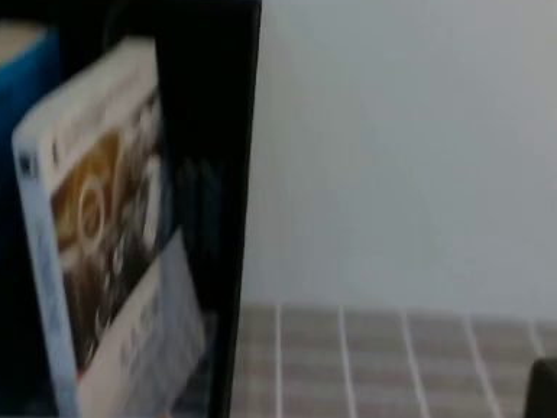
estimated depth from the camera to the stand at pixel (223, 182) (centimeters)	61.2
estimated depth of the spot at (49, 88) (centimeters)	54.5
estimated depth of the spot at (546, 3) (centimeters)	58.1
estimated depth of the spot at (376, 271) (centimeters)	68.1
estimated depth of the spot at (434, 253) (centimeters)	67.3
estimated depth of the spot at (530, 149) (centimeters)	63.2
